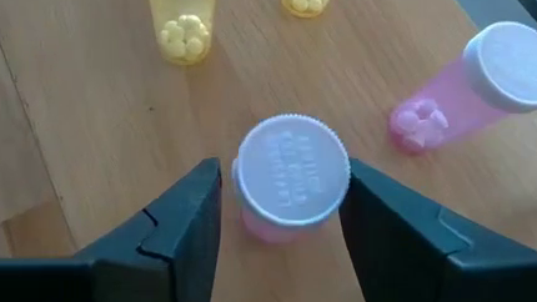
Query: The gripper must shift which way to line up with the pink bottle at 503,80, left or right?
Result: Right.
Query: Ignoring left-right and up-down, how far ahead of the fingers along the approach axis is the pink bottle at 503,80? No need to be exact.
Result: 1 centimeter forward.
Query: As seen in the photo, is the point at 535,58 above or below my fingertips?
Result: The point at 535,58 appears above the fingertips in the photo.
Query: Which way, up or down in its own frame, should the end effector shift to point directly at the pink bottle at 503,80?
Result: The gripper should go up.
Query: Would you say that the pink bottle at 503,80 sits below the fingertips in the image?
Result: No.
